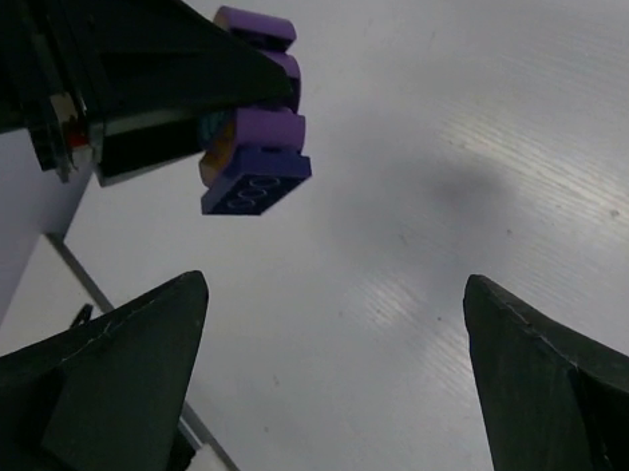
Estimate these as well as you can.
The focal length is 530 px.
(1) I need to know which is nearer the camera, the spot at pixel x=474, y=60 or the spot at pixel x=257, y=101.
Solution: the spot at pixel x=257, y=101
(2) Can you tell me which is farther away, the spot at pixel x=32, y=193 or the spot at pixel x=467, y=40?
Solution: the spot at pixel x=32, y=193
(3) Tell me the distance between the camera and the spot at pixel x=228, y=456. Roughly is fine.
Solution: roughly 0.46 meters
(4) Give me the depth of the spot at pixel x=573, y=423. Roughly is fine.
Solution: roughly 0.07 meters
(5) If you stretched a string from the spot at pixel x=573, y=423 straight to the spot at pixel x=228, y=456, how long would it be? Roughly is fine.
Solution: roughly 0.44 meters
(6) How far does the camera sit from the spot at pixel x=372, y=63? Roughly is fine.
Solution: roughly 0.42 meters
